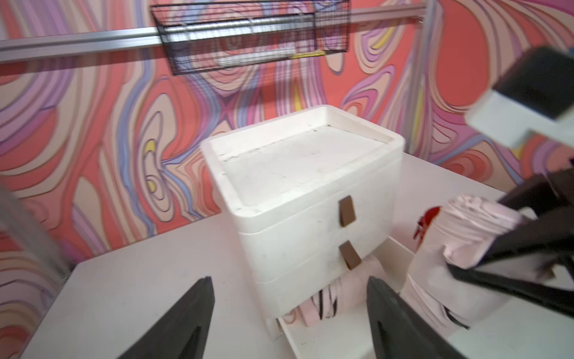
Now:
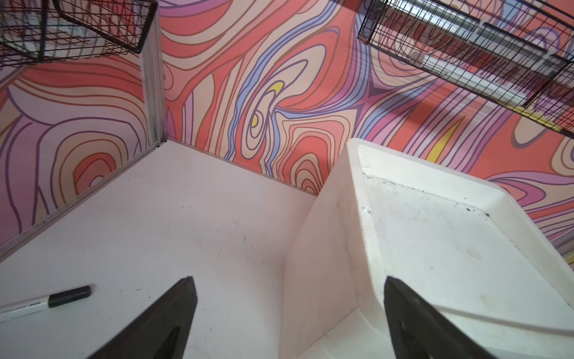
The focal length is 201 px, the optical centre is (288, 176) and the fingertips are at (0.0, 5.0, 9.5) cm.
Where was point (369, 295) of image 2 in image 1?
[235, 217]
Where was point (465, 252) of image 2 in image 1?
[309, 154]
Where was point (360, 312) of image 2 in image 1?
[240, 232]
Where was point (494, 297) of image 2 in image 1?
[326, 165]
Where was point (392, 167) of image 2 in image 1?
[248, 139]
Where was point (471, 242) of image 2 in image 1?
[314, 147]
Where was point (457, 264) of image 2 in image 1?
[302, 164]
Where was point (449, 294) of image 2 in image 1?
[295, 181]
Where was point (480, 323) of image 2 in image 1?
[309, 183]
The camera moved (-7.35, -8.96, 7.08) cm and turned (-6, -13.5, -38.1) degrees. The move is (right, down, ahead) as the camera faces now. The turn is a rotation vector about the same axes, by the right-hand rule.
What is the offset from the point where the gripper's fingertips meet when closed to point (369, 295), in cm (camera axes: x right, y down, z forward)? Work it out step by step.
In image 1: (235, 217)
Lens distortion: small
Without the rotation = (235, 217) rotated by (6, 13.5, 38.1) degrees = (274, 171)
Parallax in y = 171 - 295 = -124 px
Pixels from centre = 171 - 176 = -5 px
Depth = (focal length × move down - pixels from centre × move ahead) / parallax = (201 × (-8.96) - (-5) × 7.08) / (-124) = (-1800.96 - (-35.4)) / (-124) = -1765.56 / (-124) = 14.2 cm
Right of the camera ≈ 5.8 cm
Down from the camera ≈ 7.9 cm
Offset = (right, down, depth) - fingertips = (5.8, 7.9, 14.2) - (0.0, 5.0, 9.5) = (5.8, 2.9, 4.7) cm
Between the fingers? no
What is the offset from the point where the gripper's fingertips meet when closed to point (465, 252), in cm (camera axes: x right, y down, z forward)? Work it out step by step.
In image 1: (309, 154)
Lens distortion: small
Without the rotation = (309, 154) rotated by (6, 13.5, 38.1) degrees = (373, 167)
Parallax in x = 373 - 465 = -92 px
Pixels from centre = 373 - 288 = 85 px
Depth = (focal length × move right - pixels from centre × move ahead) / parallax = (201 × (-7.35) - 85 × 7.08) / (-92) = (-1477.35 - 601.8) / (-92) = -2079.15 / (-92) = 22.6 cm
Right of the camera ≈ 20.0 cm
Down from the camera ≈ 8.0 cm
Offset = (right, down, depth) - fingertips = (20.0, 8.0, 22.6) - (0.0, 5.0, 9.5) = (20.0, 3.0, 13.1) cm
Between the fingers? no
